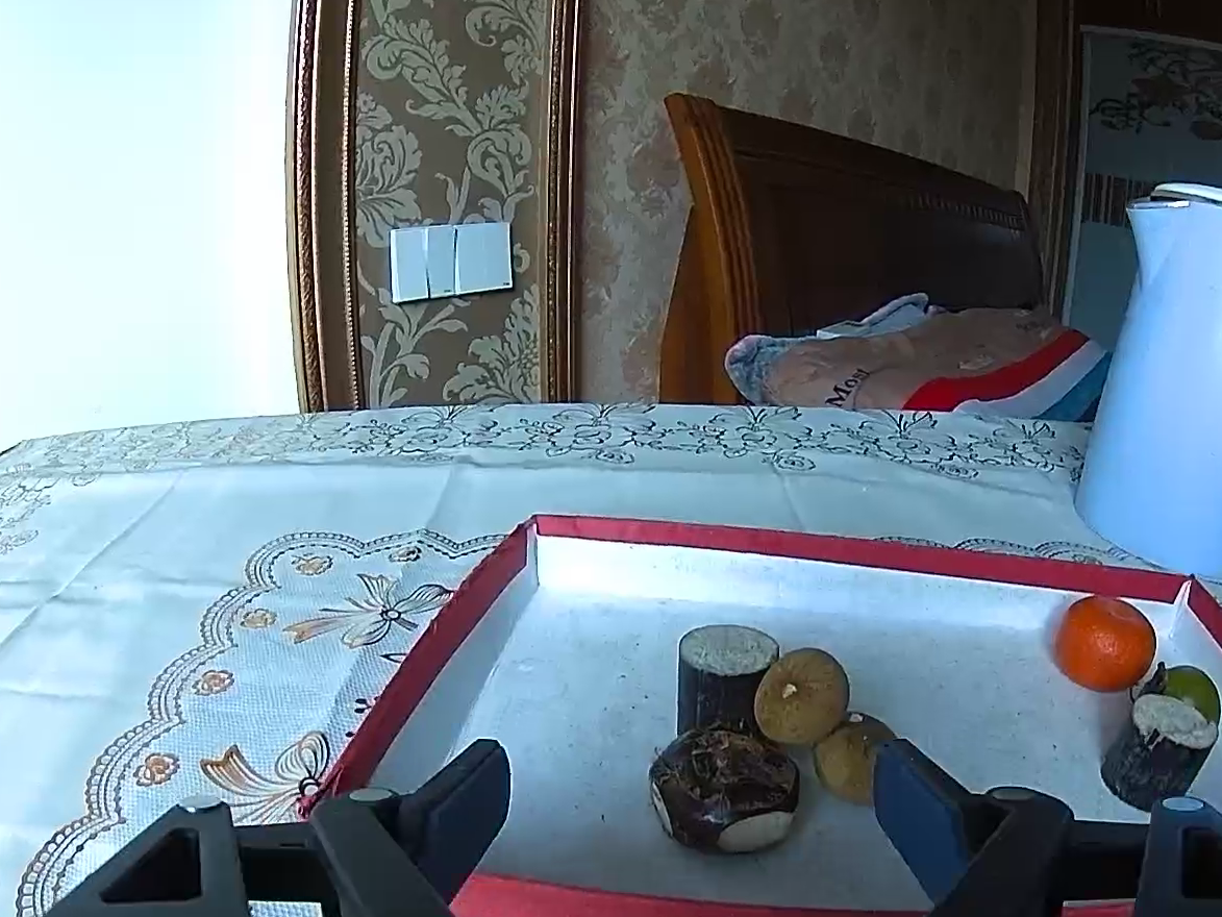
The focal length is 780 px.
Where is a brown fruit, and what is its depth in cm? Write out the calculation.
Pixel: (802, 698)
Edges: (801, 649), (801, 745)
Apparent span = 745 - 649 = 96 px
Physical span ≈ 2.9 cm
Depth = focal length * physical span / apparent span = 780 * 2.9 / 96 = 23.6 cm
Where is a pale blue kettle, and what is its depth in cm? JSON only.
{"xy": [1207, 425], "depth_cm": 38.3}
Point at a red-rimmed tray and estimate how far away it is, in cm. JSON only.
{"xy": [553, 651], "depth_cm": 30.7}
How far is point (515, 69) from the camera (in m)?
0.85
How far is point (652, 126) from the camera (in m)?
1.12
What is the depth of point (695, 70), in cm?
113.7
